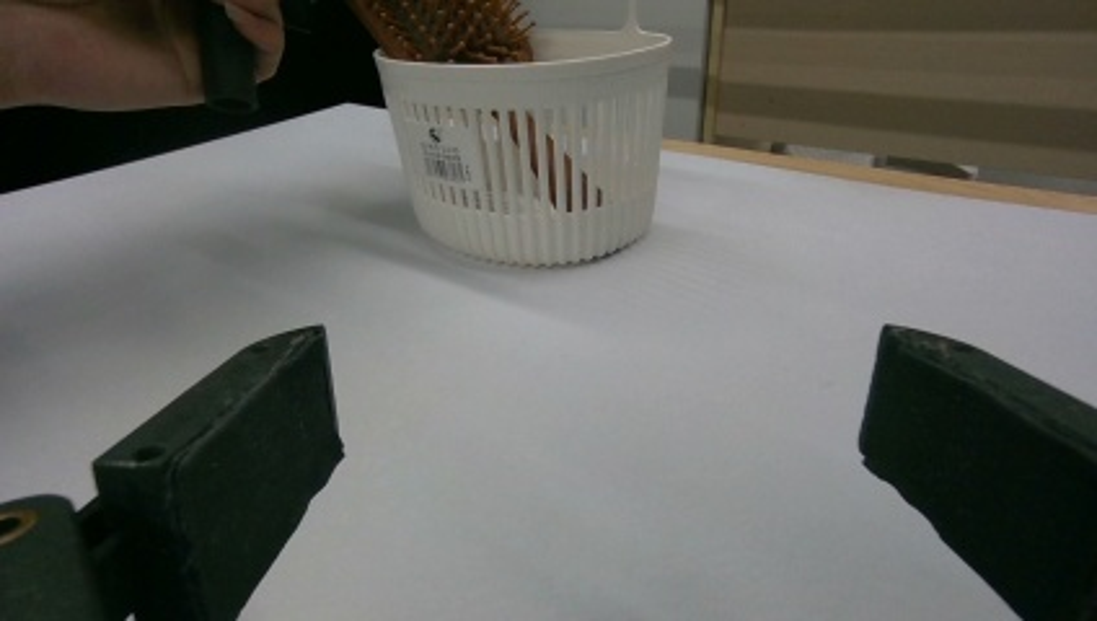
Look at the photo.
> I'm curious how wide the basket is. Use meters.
0.097
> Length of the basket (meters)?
0.137
